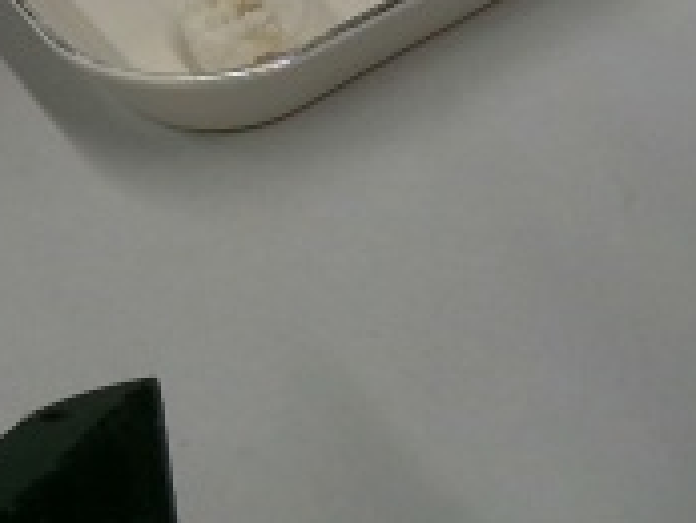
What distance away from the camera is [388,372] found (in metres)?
0.135

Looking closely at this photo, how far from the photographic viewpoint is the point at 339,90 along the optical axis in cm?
17.2

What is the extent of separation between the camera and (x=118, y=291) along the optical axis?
0.488 ft

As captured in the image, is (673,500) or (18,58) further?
(18,58)

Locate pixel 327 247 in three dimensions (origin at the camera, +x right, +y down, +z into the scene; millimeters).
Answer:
(-3, -2, 150)

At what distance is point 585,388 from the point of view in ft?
0.426

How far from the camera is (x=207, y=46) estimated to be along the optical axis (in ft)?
0.544

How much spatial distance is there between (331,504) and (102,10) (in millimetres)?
112

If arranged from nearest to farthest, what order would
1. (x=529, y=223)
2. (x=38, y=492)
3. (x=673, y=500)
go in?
(x=38, y=492)
(x=673, y=500)
(x=529, y=223)

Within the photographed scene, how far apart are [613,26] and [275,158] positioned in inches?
2.92

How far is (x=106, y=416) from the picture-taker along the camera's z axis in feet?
0.275

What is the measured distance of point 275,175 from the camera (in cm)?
16.1

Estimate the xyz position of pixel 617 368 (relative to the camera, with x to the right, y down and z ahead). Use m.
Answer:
(0.042, 0.017, 0.131)

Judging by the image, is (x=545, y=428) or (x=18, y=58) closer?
(x=545, y=428)

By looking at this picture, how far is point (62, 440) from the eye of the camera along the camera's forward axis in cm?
7.9

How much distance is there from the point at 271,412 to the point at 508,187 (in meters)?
0.057

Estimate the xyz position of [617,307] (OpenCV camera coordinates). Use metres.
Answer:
(0.044, 0.007, 0.138)

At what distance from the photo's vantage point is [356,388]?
0.440ft

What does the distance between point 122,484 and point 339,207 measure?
0.258 feet

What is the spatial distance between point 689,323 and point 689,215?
0.023m

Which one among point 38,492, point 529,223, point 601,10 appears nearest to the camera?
point 38,492

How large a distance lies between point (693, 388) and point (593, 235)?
0.107 feet
